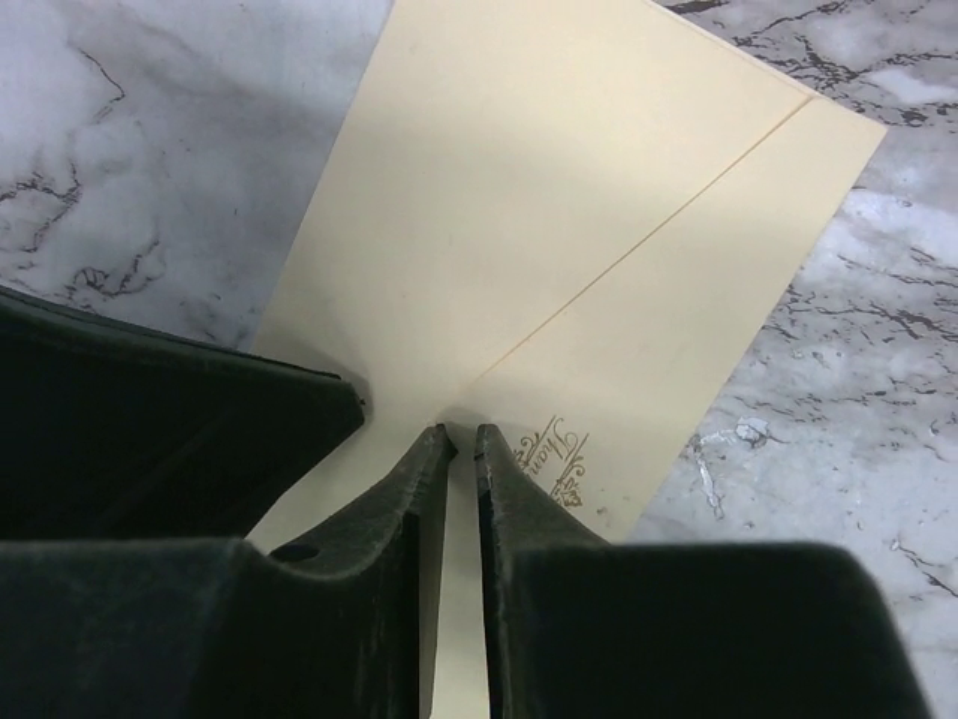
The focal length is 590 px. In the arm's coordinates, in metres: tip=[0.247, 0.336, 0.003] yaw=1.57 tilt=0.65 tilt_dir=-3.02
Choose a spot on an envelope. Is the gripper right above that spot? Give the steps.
Envelope: at (574, 198)
Where the gripper would land: (462, 434)
Error right in the picture: about 0.028 m
Error up in the picture: about 0.059 m
Picture right, in the arm's axes = (cos(yaw), sin(yaw)) = (cos(1.57), sin(1.57)) = (0.001, 1.000)
Picture up, in the arm's axes = (-sin(yaw), cos(yaw)) = (-1.000, 0.001)
Move = error right * picture right + error up * picture up = 0.028 * (0.001, 1.000) + 0.059 * (-1.000, 0.001) = (-0.059, 0.028) m
New position = tip + move = (0.247, 0.336) + (-0.059, 0.028) = (0.188, 0.364) m
Distance to move = sqrt((-0.059)^2 + 0.028^2) = 0.065 m
Lined up (within 0.02 m)? 0.065 >= 0.02, so no
